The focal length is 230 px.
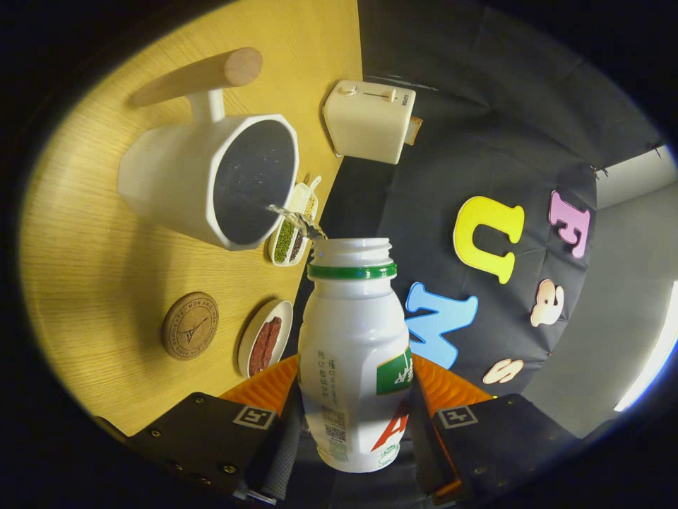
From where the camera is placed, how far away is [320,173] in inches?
21.44

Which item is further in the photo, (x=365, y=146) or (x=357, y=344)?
(x=365, y=146)

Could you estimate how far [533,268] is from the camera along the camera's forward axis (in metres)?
0.689

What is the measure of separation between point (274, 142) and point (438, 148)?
80.6 cm

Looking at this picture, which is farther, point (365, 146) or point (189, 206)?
point (365, 146)

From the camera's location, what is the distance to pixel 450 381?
3.54 inches

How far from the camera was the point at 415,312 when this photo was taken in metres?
0.730

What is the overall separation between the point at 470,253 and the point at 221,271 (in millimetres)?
752

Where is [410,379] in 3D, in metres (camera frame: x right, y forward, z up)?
(0.034, 0.095, -0.072)

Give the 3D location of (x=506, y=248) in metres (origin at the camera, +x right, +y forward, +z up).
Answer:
(0.620, 0.700, 0.033)

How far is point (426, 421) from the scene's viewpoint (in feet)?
0.216

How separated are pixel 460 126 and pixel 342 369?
100.2cm

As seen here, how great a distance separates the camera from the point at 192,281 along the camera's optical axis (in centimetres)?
19.5

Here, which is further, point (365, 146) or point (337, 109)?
point (365, 146)

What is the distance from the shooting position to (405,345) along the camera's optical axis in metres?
0.095

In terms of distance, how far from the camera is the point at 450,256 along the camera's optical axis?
2.353ft

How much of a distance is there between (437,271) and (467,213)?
260 millimetres
